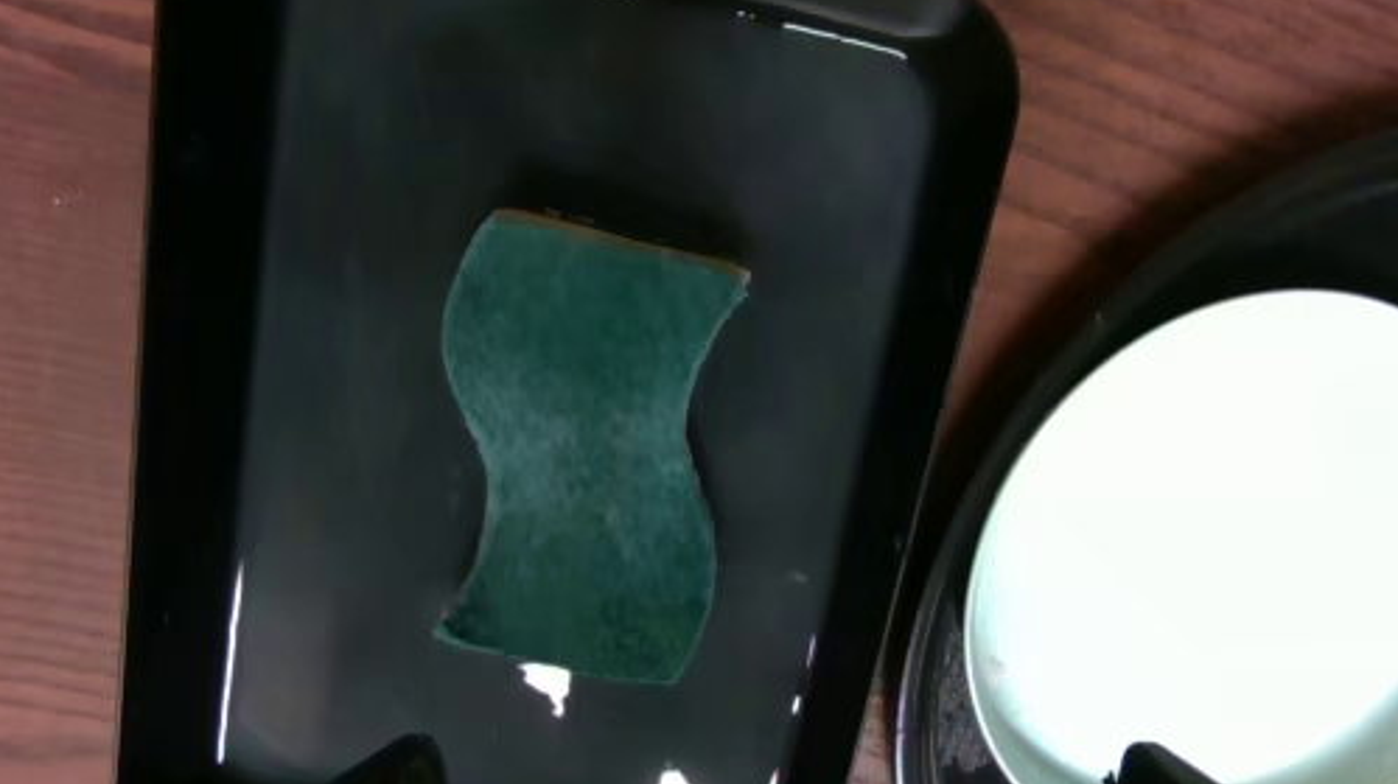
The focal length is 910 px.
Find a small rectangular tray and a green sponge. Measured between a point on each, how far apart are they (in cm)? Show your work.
Small rectangular tray: pixel (396, 96), depth ≈ 23.1 cm
Green sponge: pixel (584, 315), depth ≈ 22.2 cm
Difference across the image ≈ 7.6 cm
Depth difference = 23.1 − 22.2 = 0.9 cm
Total distance = √(difference across the image² + depth difference²) = √(7.6² + 0.9²) = 7.7 cm
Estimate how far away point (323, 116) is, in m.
0.230
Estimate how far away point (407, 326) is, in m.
0.245
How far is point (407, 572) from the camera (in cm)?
26.1
